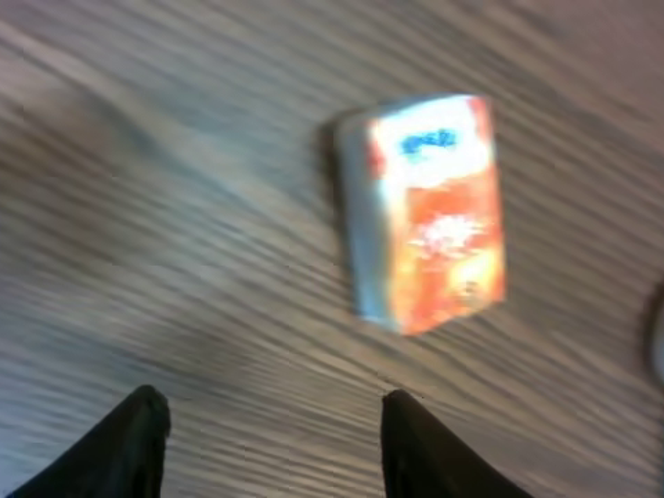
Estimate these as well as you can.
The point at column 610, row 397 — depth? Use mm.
about 256 millimeters
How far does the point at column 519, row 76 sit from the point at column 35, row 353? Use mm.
about 214 millimeters
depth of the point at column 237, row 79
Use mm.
about 146 millimeters
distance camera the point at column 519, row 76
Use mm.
about 202 millimeters
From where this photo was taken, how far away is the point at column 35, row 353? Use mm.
about 126 millimeters
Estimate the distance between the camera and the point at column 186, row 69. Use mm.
about 138 millimeters
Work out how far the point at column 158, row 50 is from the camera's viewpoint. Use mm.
about 133 millimeters
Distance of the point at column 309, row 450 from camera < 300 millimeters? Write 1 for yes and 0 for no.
1
